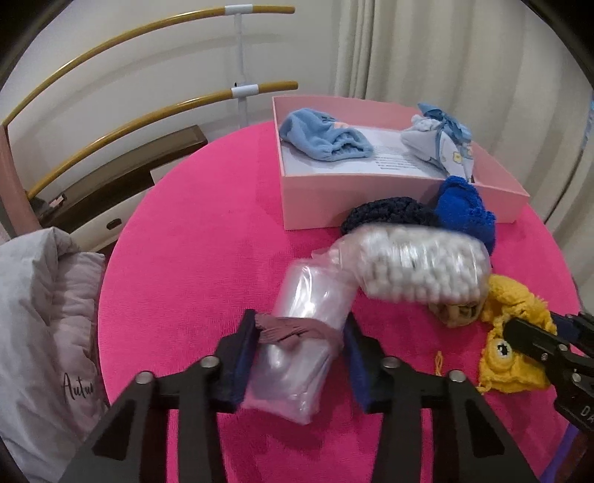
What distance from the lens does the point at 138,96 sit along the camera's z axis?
2.522 feet

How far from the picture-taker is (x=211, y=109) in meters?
1.07

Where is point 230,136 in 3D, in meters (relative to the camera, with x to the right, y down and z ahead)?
(-0.094, -0.168, 0.278)

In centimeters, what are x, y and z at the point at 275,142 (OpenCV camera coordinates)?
(-2.9, -14.4, 26.1)

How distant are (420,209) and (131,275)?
0.693 feet

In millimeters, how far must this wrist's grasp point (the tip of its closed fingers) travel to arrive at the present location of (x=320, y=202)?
80

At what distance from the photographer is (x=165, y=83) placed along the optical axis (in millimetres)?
807

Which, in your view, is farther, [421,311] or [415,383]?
[421,311]

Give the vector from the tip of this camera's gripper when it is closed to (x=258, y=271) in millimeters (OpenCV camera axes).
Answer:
(-25, -27, 12)

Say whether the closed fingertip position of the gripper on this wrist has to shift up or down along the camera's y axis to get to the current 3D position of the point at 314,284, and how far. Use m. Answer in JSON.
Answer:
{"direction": "up", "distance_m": 0.022}

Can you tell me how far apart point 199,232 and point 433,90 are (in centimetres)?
121.5

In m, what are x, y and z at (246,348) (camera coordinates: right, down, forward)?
(-0.021, 0.036, 0.087)

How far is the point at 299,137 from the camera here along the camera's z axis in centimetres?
23.2

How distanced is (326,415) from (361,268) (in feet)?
0.25

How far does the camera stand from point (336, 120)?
24.4 cm

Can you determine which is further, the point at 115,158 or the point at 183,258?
the point at 115,158

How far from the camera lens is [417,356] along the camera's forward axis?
114mm

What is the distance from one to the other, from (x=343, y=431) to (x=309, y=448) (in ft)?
0.06

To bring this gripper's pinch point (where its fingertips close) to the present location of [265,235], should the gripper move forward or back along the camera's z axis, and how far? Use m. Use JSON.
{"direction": "forward", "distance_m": 0.030}

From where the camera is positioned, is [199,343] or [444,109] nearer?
[199,343]

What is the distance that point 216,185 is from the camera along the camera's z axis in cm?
20.3

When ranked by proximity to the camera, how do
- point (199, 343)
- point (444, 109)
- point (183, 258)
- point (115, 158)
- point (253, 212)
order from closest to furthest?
point (199, 343)
point (183, 258)
point (253, 212)
point (444, 109)
point (115, 158)

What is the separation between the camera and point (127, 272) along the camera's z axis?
5.62 inches

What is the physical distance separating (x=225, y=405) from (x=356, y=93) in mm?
1503

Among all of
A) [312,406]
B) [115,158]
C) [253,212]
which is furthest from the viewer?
[115,158]

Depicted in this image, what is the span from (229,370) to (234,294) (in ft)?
0.21

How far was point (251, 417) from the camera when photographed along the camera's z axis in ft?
0.32
